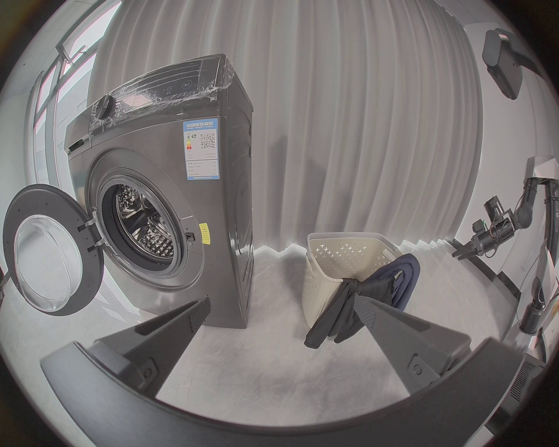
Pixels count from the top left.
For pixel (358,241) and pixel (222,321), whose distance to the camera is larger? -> pixel (358,241)
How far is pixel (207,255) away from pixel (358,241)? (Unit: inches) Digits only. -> 23.8
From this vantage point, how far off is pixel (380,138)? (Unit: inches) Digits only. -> 28.7
